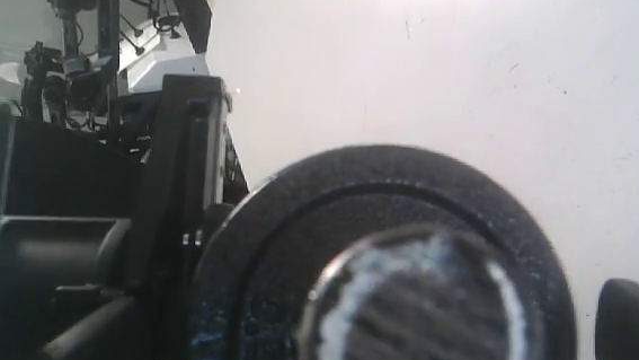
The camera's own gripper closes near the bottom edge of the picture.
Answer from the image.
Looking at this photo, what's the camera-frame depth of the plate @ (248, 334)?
Approximately 9.6cm.

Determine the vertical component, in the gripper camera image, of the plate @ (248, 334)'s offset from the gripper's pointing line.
1.8cm up.

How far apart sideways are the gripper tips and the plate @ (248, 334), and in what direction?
1.9cm to the left.

